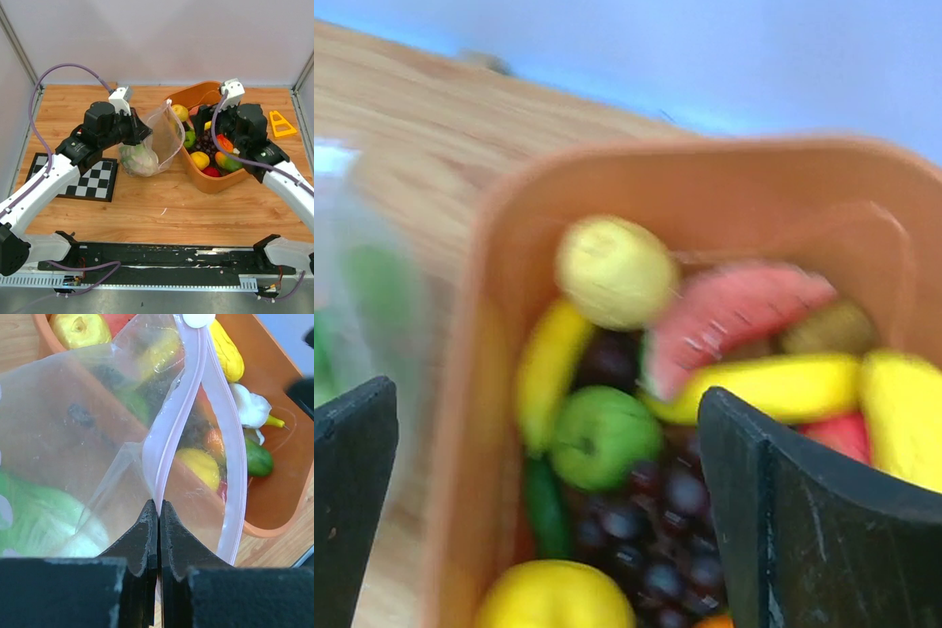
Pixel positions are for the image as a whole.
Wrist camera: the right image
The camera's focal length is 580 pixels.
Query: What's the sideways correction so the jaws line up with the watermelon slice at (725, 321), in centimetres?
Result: right by 10.9
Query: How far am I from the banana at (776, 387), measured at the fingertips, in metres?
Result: 0.236
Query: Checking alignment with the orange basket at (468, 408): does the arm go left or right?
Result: left
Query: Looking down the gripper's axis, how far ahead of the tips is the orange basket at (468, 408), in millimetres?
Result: 71
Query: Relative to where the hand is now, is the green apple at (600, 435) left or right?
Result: right
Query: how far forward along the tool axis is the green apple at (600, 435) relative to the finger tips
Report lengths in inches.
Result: 3.5
